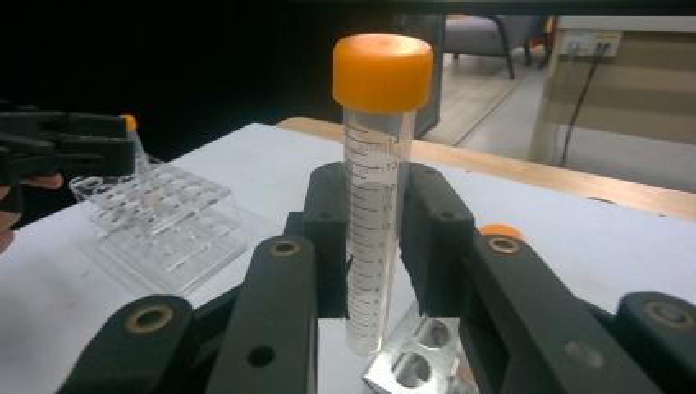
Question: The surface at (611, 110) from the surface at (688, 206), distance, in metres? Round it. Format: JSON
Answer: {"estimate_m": 1.12}

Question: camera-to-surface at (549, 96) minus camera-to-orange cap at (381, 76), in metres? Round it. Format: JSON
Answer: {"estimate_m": 1.34}

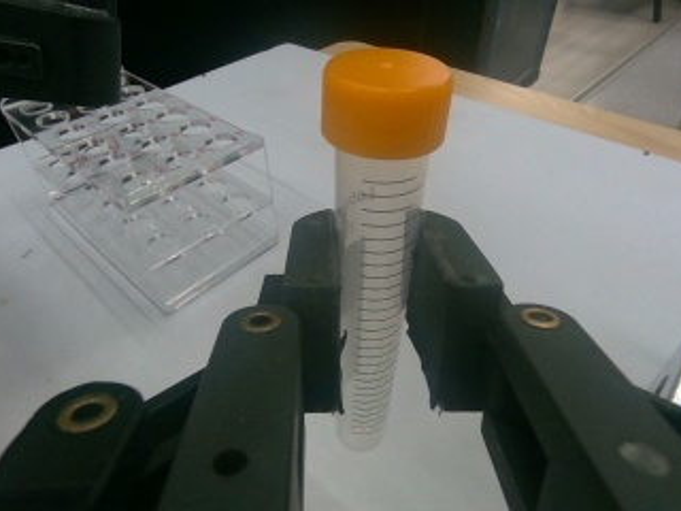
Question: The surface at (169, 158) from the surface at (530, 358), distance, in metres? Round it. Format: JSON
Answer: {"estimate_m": 0.22}

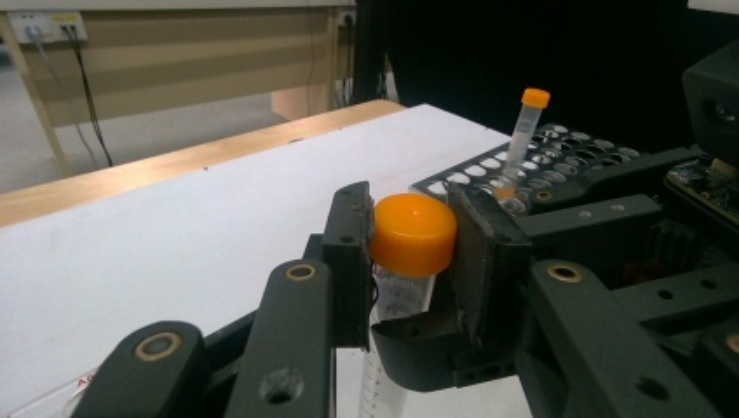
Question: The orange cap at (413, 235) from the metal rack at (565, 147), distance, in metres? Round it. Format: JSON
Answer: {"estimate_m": 0.35}

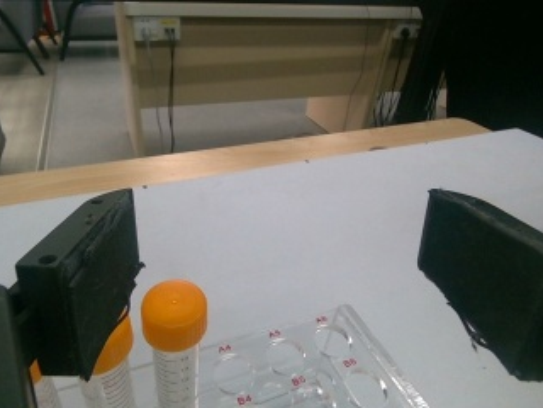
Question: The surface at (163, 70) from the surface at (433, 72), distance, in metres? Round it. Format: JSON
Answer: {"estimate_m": 1.06}

